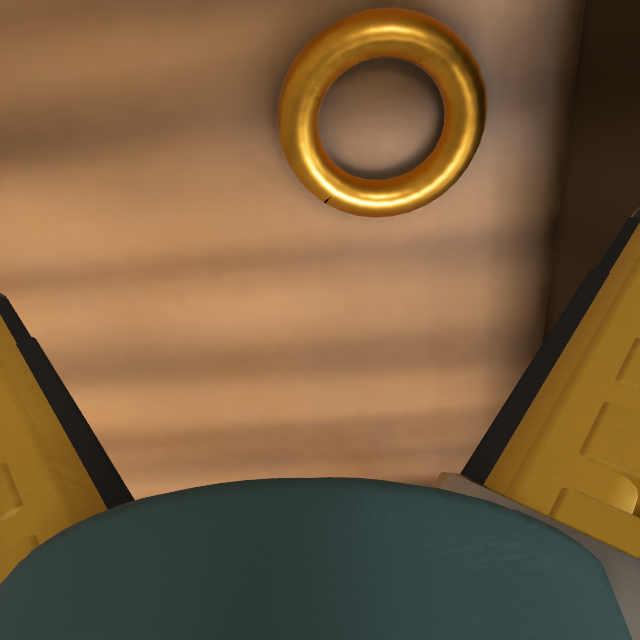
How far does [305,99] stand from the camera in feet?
0.53

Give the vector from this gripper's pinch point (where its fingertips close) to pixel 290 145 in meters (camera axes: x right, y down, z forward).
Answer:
(-0.007, -0.047, 0.051)

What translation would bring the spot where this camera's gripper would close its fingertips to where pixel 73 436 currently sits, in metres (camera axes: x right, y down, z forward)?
(-0.032, 0.018, -0.037)

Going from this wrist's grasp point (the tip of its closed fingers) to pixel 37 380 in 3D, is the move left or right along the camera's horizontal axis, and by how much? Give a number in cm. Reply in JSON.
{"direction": "left", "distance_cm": 4.2}

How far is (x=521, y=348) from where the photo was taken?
0.769 ft

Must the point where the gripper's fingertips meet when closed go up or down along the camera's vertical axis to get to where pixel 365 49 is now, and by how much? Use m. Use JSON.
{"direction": "up", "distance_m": 0.067}

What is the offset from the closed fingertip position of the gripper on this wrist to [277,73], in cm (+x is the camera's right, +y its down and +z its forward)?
(-1.1, -6.7, 4.9)

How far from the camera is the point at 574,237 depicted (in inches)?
7.15

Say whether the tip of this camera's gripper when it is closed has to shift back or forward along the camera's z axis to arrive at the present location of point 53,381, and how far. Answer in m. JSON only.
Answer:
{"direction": "back", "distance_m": 0.028}

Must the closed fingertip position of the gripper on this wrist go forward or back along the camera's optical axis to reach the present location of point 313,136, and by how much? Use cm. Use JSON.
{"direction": "forward", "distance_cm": 5.0}

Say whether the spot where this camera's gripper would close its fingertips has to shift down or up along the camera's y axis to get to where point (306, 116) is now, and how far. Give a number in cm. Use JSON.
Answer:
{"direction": "up", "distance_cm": 5.4}

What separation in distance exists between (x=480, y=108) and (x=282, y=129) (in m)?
0.06

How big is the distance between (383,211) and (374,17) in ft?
0.18

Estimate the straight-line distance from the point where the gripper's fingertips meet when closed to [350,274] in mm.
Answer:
95

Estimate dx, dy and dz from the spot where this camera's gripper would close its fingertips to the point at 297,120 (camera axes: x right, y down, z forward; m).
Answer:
(-0.005, -0.053, 0.045)

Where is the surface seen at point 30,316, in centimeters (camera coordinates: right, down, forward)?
(-10.8, -0.1, 22.3)

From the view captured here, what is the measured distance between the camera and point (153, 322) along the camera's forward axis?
0.23 m

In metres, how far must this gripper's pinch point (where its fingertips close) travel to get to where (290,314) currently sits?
0.10

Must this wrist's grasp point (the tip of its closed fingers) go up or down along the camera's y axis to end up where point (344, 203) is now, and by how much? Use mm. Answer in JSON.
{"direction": "up", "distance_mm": 33}

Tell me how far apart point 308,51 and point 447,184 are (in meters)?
0.06
